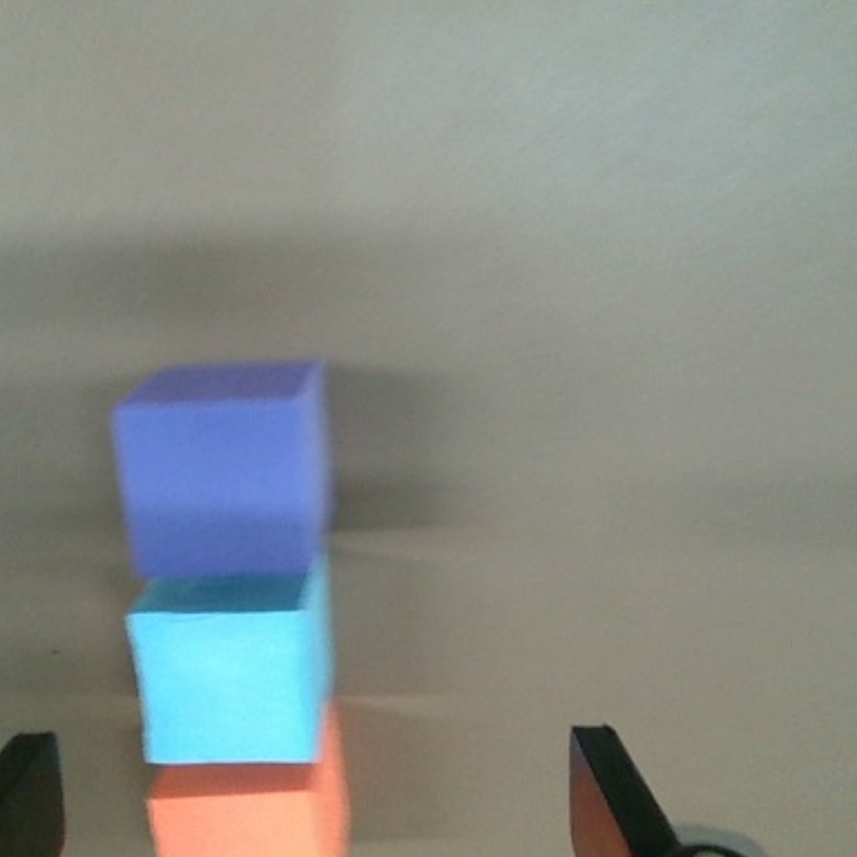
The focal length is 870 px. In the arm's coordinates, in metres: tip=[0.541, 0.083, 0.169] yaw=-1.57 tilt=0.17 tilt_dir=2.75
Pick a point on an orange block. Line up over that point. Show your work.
Orange block: at (251, 838)
Spot straight below the gripper: (369, 467)
Gap right in the picture ~ -0.041 m
Gap up in the picture ~ -0.122 m
Picture right, in the arm's axes = (cos(yaw), sin(yaw)) = (cos(-1.57), sin(-1.57)) = (0.001, -1.000)
Picture up, in the arm's axes = (-sin(yaw), cos(yaw)) = (1.000, 0.001)
Move = gap right * picture right + gap up * picture up = -0.041 * (0.001, -1.000) + (-0.122) * (1.000, 0.001) = (-0.122, 0.041) m
New position = tip + move = (0.541, 0.083) + (-0.122, 0.041) = (0.419, 0.124) m
Length of the move = sqrt((-0.122)**2 + 0.041**2) = 0.129 m
Already lined up (within 0.02 m)? 0.129 >= 0.02, so no
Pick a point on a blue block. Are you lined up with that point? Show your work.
Blue block: at (222, 447)
Spot straight below the gripper: (369, 467)
Gap right in the picture ~ -0.041 m
Gap up in the picture ~ 0.027 m
Picture right, in the arm's axes = (cos(yaw), sin(yaw)) = (cos(-1.57), sin(-1.57)) = (0.001, -1.000)
Picture up, in the arm's axes = (-sin(yaw), cos(yaw)) = (1.000, 0.001)
Move = gap right * picture right + gap up * picture up = -0.041 * (0.001, -1.000) + 0.027 * (1.000, 0.001) = (0.027, 0.041) m
New position = tip + move = (0.541, 0.083) + (0.027, 0.041) = (0.568, 0.124) m
Length of the move = sqrt(0.027**2 + 0.041**2) = 0.049 m
Lined up (within 0.02 m)? 0.049 >= 0.02, so no
